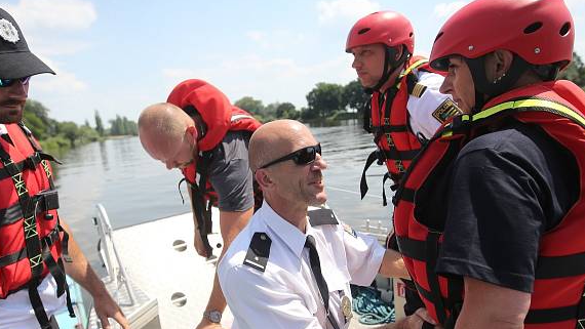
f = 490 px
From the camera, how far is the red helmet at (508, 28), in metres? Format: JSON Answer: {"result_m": 0.878}
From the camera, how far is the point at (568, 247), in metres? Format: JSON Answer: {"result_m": 0.812}
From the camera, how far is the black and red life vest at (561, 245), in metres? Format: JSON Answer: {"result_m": 0.811}
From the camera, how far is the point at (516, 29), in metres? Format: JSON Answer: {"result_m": 0.876}
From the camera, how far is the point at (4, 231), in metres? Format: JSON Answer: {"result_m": 1.174}
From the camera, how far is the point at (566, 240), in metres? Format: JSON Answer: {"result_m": 0.808}
